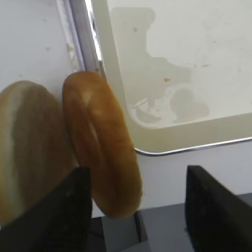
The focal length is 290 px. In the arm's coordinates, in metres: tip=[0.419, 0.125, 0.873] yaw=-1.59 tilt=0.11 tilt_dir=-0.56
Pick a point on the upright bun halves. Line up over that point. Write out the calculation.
Upright bun halves: pixel (102, 143)
Where the gripper would land: (137, 170)
Offset right in the picture ≈ -0.016 m
Offset up in the picture ≈ 0.012 m
Picture right, in the arm's axes = (cos(yaw), sin(yaw)) = (cos(-1.59), sin(-1.59)) = (-0.019, -1.000)
Picture up, in the arm's axes = (-sin(yaw), cos(yaw)) = (1.000, -0.019)
Move = offset right × picture right + offset up × picture up = -0.016 × (-0.019, -1.000) + 0.012 × (1.000, -0.019) = (0.012, 0.016) m
Target = tip + move = (0.419, 0.125) + (0.012, 0.016) = (0.431, 0.141) m
Length of the move = √(0.012² + 0.016²) = 0.02000 m
Lined up before the move (within 0.02 m)? 0.02000 ≥ 0.02, so no
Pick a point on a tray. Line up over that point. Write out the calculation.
Tray: pixel (207, 137)
Where the gripper would land: (137, 170)
Offset right in the picture ≈ 0.053 m
Offset up in the picture ≈ -0.008 m (measured parallel to the ground, though from here the point appears above the landing spot)
Picture right, in the arm's axes = (cos(yaw), sin(yaw)) = (cos(-1.59), sin(-1.59)) = (-0.019, -1.000)
Picture up, in the arm's axes = (-sin(yaw), cos(yaw)) = (1.000, -0.019)
Move = offset right × picture right + offset up × picture up = 0.053 × (-0.019, -1.000) + (-0.008) × (1.000, -0.019) = (-0.009, -0.053) m
Target = tip + move = (0.419, 0.125) + (-0.009, -0.053) = (0.410, 0.072) m
Length of the move = √((-0.009)² + (-0.053)²) = 0.054 m
Lined up before the move (within 0.02 m)? 0.054 ≥ 0.02, so no
